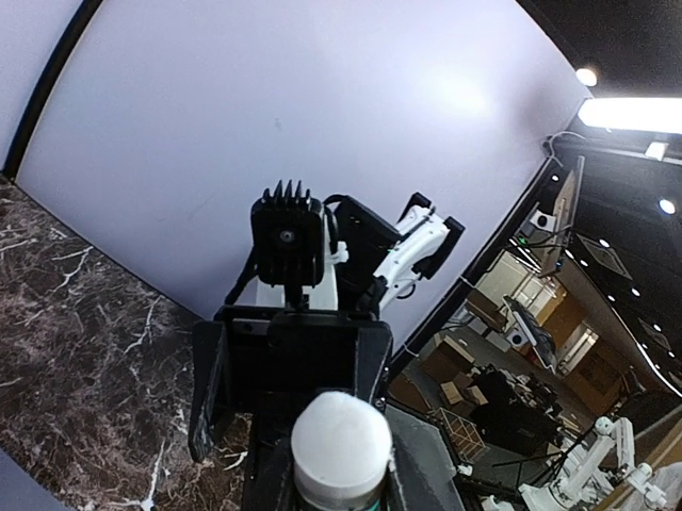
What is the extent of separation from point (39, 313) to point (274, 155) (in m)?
0.49

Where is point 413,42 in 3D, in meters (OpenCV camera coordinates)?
(0.159, -0.418, 0.616)

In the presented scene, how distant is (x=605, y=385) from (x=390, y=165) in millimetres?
5805

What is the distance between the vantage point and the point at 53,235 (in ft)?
1.80

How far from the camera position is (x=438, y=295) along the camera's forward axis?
786mm

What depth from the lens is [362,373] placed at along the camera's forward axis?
0.592 ft

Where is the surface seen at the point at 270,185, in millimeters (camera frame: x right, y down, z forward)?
(-119, -137, 687)

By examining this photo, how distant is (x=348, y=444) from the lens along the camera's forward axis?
2.64 inches

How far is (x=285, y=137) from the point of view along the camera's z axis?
0.66m

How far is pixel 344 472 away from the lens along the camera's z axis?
65mm

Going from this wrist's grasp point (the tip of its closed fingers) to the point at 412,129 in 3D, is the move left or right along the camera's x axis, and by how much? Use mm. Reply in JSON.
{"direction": "right", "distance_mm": 155}

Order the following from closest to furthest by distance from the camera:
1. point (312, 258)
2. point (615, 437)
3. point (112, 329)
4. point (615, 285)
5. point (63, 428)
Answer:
point (312, 258)
point (63, 428)
point (112, 329)
point (615, 437)
point (615, 285)

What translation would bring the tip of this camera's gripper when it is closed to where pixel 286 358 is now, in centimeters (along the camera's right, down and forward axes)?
(-2.9, 0.4, 11.1)

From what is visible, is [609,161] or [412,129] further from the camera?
[412,129]

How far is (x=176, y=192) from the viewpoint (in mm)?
676

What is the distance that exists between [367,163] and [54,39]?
0.72m

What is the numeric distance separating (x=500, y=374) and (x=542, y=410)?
622 millimetres

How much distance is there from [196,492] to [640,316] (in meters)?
6.53

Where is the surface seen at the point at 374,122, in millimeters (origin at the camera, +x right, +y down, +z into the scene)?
(81, -256, 664)

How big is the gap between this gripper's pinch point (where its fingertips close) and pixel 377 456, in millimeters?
29

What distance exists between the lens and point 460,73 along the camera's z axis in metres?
0.64

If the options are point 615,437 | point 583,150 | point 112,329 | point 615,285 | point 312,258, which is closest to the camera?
point 312,258

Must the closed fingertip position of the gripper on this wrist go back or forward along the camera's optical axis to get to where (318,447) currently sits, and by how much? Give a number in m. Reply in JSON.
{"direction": "back", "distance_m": 0.025}

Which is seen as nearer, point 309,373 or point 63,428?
point 309,373

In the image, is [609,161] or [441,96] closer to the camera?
[609,161]

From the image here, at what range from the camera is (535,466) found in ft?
9.57

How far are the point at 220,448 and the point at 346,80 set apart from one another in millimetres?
652
